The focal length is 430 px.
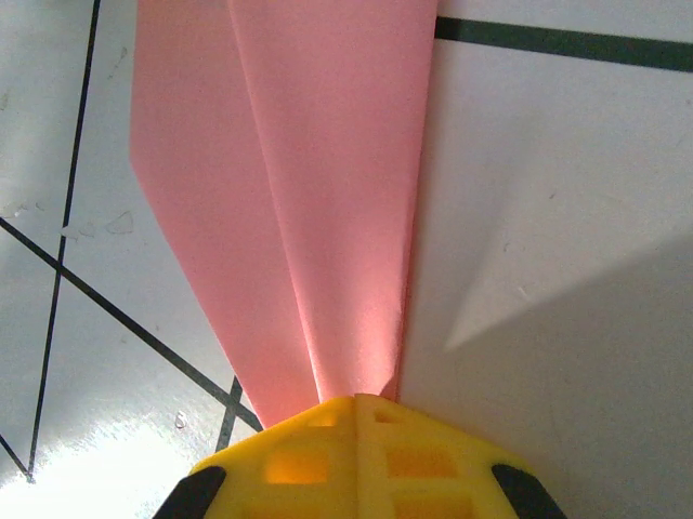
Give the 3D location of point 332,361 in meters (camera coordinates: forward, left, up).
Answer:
(0.096, 0.003, -0.022)

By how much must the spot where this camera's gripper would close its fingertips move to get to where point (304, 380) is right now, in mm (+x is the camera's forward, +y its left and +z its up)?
(10, 12, 7)

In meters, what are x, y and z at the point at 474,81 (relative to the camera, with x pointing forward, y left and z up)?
(0.079, -0.024, 0.034)

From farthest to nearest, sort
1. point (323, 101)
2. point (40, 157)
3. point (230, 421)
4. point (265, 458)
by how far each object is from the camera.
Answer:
point (40, 157), point (230, 421), point (323, 101), point (265, 458)

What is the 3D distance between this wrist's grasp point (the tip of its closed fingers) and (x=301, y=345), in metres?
0.022

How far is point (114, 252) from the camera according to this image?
0.144 m

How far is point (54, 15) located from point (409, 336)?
17.4cm

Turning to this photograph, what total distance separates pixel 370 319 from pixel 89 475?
0.142 m

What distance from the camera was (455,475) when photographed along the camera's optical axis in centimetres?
6.6

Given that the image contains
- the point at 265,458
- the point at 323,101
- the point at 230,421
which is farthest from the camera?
the point at 230,421

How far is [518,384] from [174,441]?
4.18 inches

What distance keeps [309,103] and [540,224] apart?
0.179 ft

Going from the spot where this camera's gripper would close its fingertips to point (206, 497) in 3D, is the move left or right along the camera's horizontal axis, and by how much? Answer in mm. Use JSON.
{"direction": "left", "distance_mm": 21}

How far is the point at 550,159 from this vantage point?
2.87 inches

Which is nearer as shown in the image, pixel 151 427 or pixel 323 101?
pixel 323 101

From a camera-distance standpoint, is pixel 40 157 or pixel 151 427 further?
pixel 40 157

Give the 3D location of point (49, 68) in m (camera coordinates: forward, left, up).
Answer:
(0.160, 0.112, 0.074)

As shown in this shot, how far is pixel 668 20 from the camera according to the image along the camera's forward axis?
0.063m

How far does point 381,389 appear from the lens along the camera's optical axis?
91 mm

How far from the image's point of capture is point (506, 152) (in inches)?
3.02

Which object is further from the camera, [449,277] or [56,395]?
[56,395]

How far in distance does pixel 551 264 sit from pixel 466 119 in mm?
31

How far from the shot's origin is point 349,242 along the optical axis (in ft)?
0.300

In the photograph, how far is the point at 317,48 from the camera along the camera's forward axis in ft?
0.301

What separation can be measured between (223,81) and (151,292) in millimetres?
68

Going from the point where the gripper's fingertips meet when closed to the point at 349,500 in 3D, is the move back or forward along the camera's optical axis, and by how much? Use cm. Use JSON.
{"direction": "back", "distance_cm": 3.6}

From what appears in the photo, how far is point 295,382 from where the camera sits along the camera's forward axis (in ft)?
0.342
